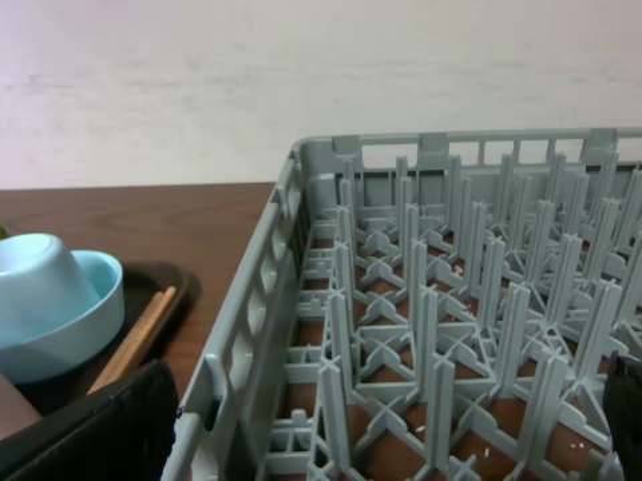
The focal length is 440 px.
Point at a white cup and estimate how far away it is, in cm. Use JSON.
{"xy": [32, 293], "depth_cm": 28.7}
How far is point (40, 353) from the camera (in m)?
0.292
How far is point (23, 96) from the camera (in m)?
0.549
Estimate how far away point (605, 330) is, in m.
0.269
